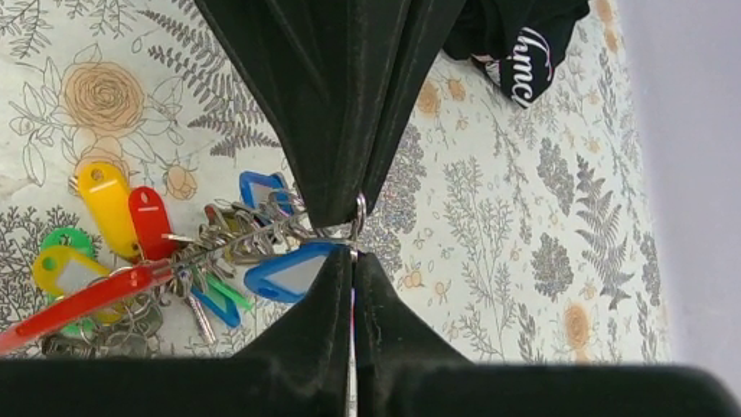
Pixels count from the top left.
Adding atmospheric haze in post, where far objects fade toward gray, which of the yellow tag at (103, 188) or the blue tag at (283, 280) would fade more toward gray?
a. the blue tag
b. the yellow tag
Answer:
b. the yellow tag
If you subtract the horizontal image position of the yellow tag at (103, 188) from that of the blue tag at (283, 280), measured from the left edge, is the result positive?
a. no
b. yes
Answer:
b. yes
Explaining to a person looking back at the camera: is the blue tag at (283, 280) on their right or left relative to the yellow tag at (103, 188)?
a. left
b. right
Answer:
a. left
If depth keying removed only the more distant of the blue tag at (283, 280) and the yellow tag at (103, 188), would the yellow tag at (103, 188) disappear from the picture?
a. yes
b. no
Answer:
a. yes
With the camera turning rightward, would whatever is at the centre of the current view leave the shot later or earlier than the red tag at (144, 202)?
a. earlier
b. later
Answer:
b. later
Which side edge, right or left, could the red tag at (144, 202) reach only after the longer sideways trip?
a. right
b. left
Answer:
a. right
